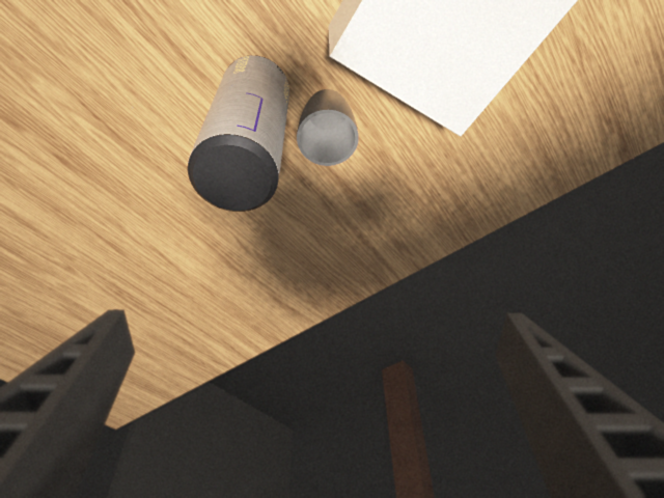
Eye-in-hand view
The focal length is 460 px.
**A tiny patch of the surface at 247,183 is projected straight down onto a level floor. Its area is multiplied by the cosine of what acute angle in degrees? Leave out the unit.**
0

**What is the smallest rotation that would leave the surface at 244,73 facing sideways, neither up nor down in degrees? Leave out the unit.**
0

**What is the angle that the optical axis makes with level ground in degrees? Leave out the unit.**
49

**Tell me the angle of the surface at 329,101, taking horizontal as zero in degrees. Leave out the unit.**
85

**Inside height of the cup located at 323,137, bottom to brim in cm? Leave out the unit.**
4.5

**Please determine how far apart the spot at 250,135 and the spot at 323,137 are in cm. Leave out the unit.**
13.0

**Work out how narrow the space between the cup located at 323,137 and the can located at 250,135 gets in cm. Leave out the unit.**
1.0

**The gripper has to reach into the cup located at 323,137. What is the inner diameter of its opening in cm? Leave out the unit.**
4.1

